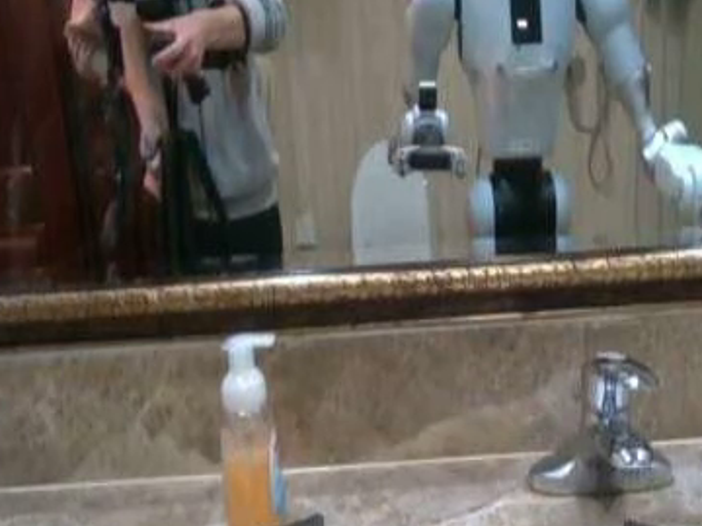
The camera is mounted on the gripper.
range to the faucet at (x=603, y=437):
62 centimeters
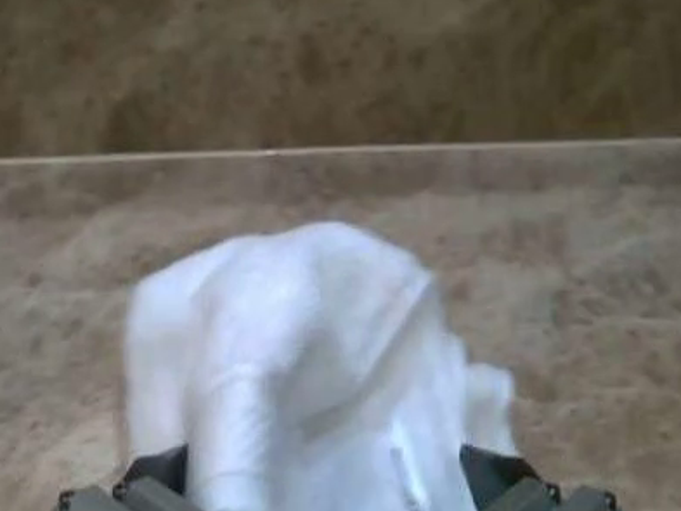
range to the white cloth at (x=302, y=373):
19 centimeters
